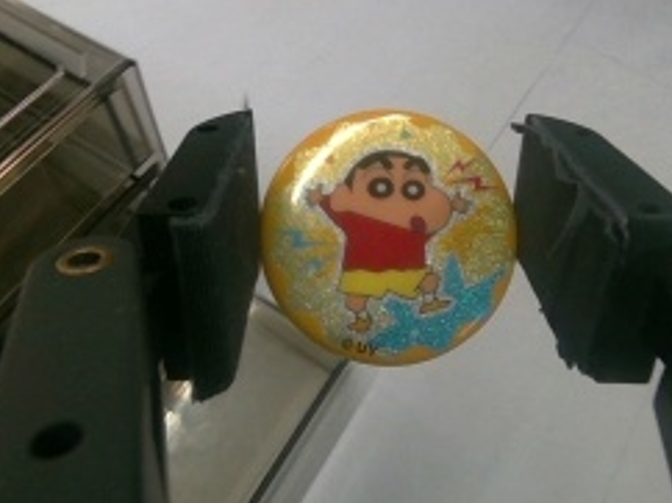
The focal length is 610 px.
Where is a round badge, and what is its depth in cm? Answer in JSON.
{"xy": [390, 212], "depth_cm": 9.2}
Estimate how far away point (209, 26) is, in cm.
28.1
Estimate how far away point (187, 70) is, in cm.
26.6
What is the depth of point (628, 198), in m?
0.07
